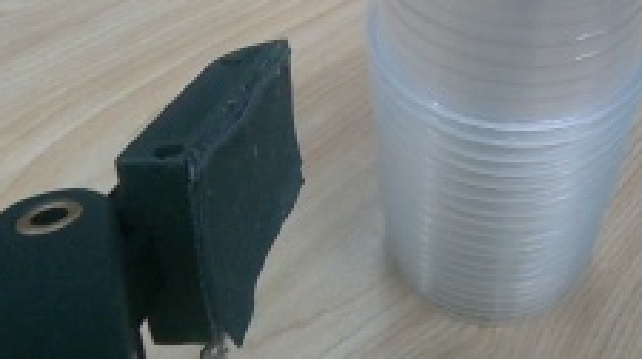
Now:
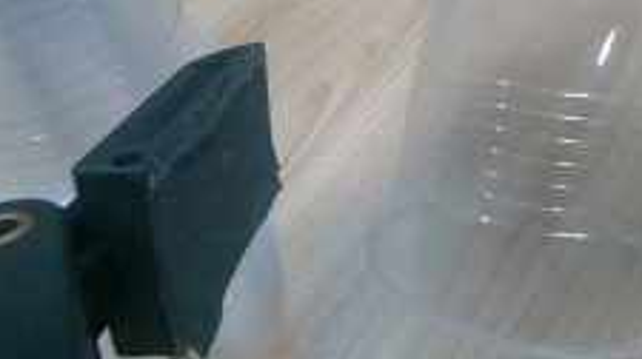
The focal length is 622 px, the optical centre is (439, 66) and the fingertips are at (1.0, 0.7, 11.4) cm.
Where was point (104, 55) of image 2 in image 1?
[586, 4]
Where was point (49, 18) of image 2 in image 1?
out of view
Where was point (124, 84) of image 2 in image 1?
[595, 38]
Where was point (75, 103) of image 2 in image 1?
[550, 42]
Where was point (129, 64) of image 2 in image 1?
[606, 23]
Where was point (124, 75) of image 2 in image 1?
[598, 31]
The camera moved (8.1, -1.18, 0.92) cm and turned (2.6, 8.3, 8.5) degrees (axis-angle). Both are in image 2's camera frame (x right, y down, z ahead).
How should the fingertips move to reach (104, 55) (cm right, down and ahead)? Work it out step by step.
Same point in image 1: (586, 4)
Lens distortion: small
Without the rotation = (586, 4) rotated by (-2.6, -8.3, -8.5) degrees = (485, 19)
Disparity in x = 485 - 104 = 381 px
Pixels from centre = 485 - 439 = 46 px
Depth = (focal length * move right - pixels from centre * move ahead) / disparity = (622 * 8.1 - 46 * 0.92) / 381 = (5038.2 - 42.32) / 381 = 4995.88 / 381 = 13.1 cm
Right of the camera = (x - centre x) * depth / focal length = (104 - 439) * 13.1 / 622 = -7.1 cm
Down from the camera = (y - centre y) * depth / focal length = (55 - 66) * 13.1 / 622 = -0.2 cm
Offset = (right, down, depth) - fingertips = (-7.1, -0.2, 13.1) - (1.0, 0.7, 11.4) = (-8.1, -0.9, 1.7) cm
Between the fingers? no
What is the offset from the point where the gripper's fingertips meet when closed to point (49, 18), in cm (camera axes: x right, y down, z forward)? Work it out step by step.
Same point in image 1: out of view, so can't triangulate
Estimated depth ≈ 11.2 cm
Right of the camera = (x - centre x) * depth / focal length = (49 - 439) * 11.2 / 622 = -7.0 cm
Down from the camera = (y - centre y) * depth / focal length = (18 - 66) * 11.2 / 622 = -0.9 cm
Offset = (right, down, depth) - fingertips = (-7.0, -0.9, 11.2) - (1.0, 0.7, 11.4) = (-8.0, -1.6, -0.2) cm
Between the fingers? no
